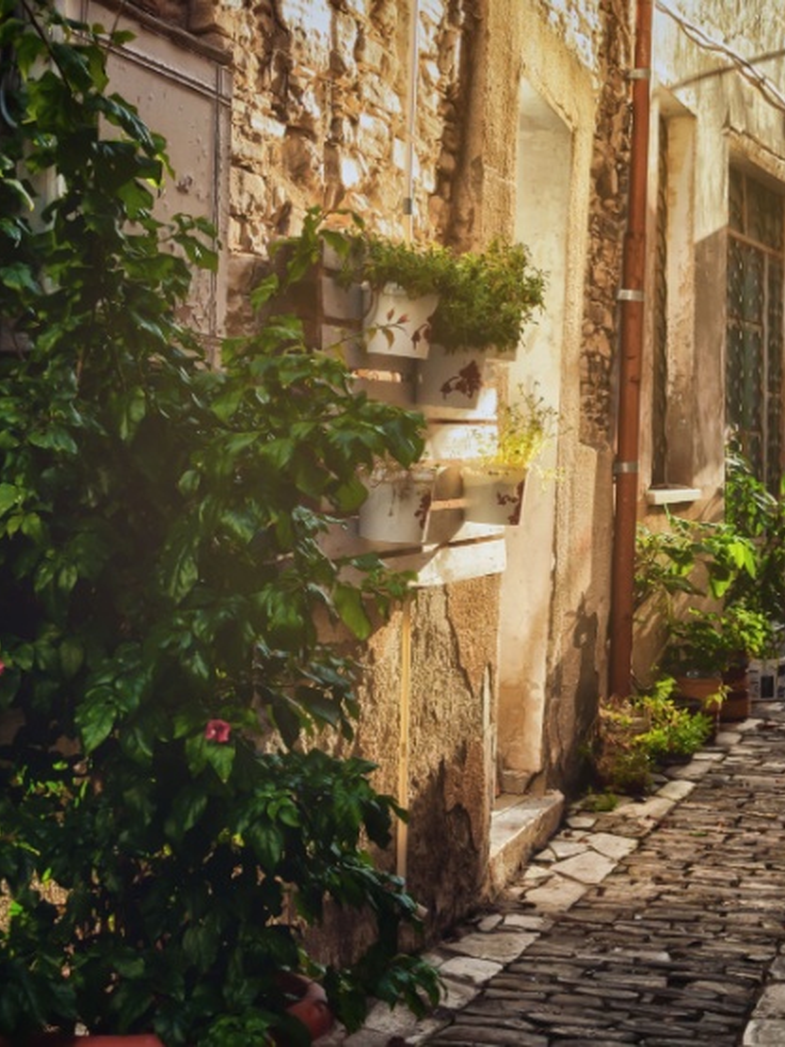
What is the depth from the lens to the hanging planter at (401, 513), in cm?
528.9
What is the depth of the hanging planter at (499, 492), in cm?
588.3
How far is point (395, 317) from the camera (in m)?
5.21
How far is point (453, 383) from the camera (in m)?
5.52
